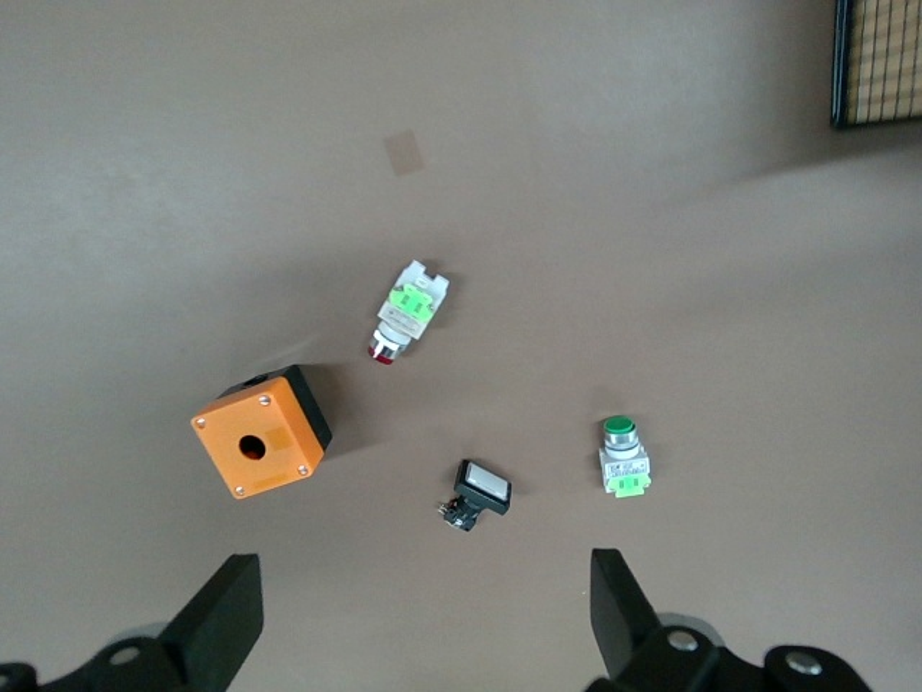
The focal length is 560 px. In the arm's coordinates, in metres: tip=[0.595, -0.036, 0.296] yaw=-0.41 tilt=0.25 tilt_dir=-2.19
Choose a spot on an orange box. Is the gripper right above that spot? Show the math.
Orange box: at (264, 433)
Where the gripper would land: (471, 304)
Error right in the picture ≈ -0.159 m
Error up in the picture ≈ -0.084 m
Picture right, in the arm's axes = (cos(yaw), sin(yaw)) = (cos(-0.41), sin(-0.41)) = (0.917, -0.399)
Picture up, in the arm's axes = (-sin(yaw), cos(yaw)) = (0.399, 0.917)
Move = error right × picture right + error up × picture up = -0.159 × (0.917, -0.399) + (-0.084) × (0.399, 0.917) = (-0.179, -0.014) m
New position = tip + move = (0.595, -0.036) + (-0.179, -0.014) = (0.416, -0.050) m
Distance to move = √((-0.179)² + (-0.014)²) = 0.180 m
Lined up (within 0.02 m)? 0.180 ≥ 0.02, so no
